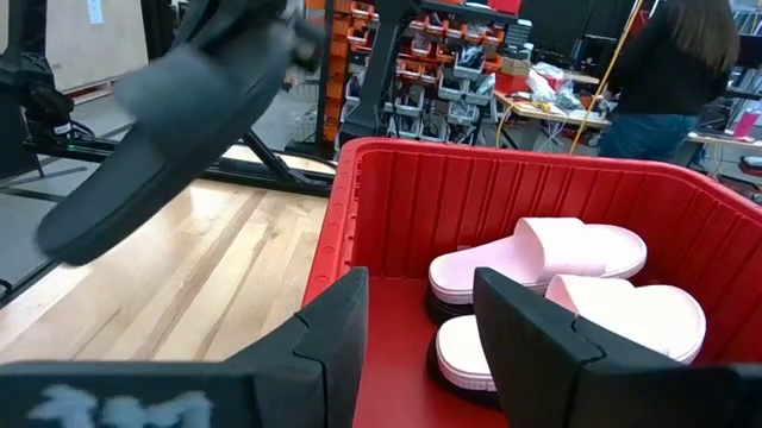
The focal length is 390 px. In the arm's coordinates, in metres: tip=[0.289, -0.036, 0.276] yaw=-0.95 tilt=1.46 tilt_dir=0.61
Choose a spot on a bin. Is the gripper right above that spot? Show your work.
Bin: at (430, 200)
Where the gripper would land: below the image
Gap right in the image: about 0.073 m
Gap up in the image: about 0.382 m
Image right, in the arm's axes = (cos(yaw), sin(yaw)) = (cos(-0.95), sin(-0.95)) = (0.582, -0.813)
Image up, in the arm's axes = (-sin(yaw), cos(yaw)) = (0.813, 0.582)
Move = gap right * image right + gap up * image up = 0.073 * (0.582, -0.813) + 0.382 * (0.813, 0.582) = (0.353, 0.163) m
New position = tip + move = (0.289, -0.036) + (0.353, 0.163) = (0.642, 0.127) m
Length of the move = sqrt(0.353^2 + 0.163^2) = 0.389 m
Lined up (within 0.02 m)? 0.389 >= 0.02, so no
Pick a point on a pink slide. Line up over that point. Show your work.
Pink slide: at (554, 245)
Where the gripper would land: below the image
Gap right in the image: about 0.212 m
Gap up in the image: about 0.298 m
Image right, in the arm's axes = (cos(yaw), sin(yaw)) = (cos(-0.95), sin(-0.95)) = (0.582, -0.813)
Image up, in the arm's axes = (-sin(yaw), cos(yaw)) = (0.813, 0.582)
Move = gap right * image right + gap up * image up = 0.212 * (0.582, -0.813) + 0.298 * (0.813, 0.582) = (0.366, 0.001) m
New position = tip + move = (0.289, -0.036) + (0.366, 0.001) = (0.655, -0.035) m
Length of the move = sqrt(0.366^2 + 0.001^2) = 0.366 m
Already lined up (within 0.02 m)? 0.366 >= 0.02, so no
